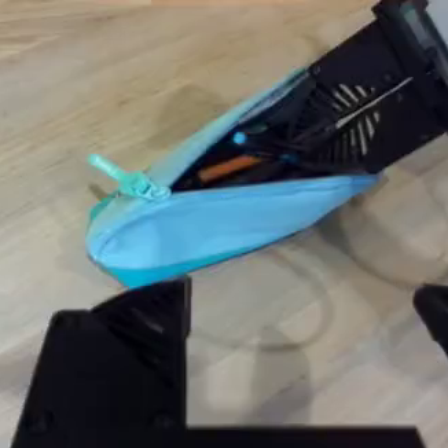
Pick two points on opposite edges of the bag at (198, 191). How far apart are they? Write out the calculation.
Real span ≈ 19.3 cm
Opposite edges: (87, 238), (337, 135)
Span in pixels = √((337 - 87)² + (238 - 135)²) = 270 px
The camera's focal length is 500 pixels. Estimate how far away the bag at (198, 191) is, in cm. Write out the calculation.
Depth = focal length × real span / span in pixels = 500 × 19.3 / 270 = 35.7 cm
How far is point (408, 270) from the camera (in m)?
0.46
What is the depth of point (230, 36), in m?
0.49
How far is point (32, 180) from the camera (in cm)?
41.5
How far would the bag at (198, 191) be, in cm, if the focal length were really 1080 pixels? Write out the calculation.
Depth = focal length × real span / span in pixels = 1080 × 19.3 / 270 = 77.2 cm
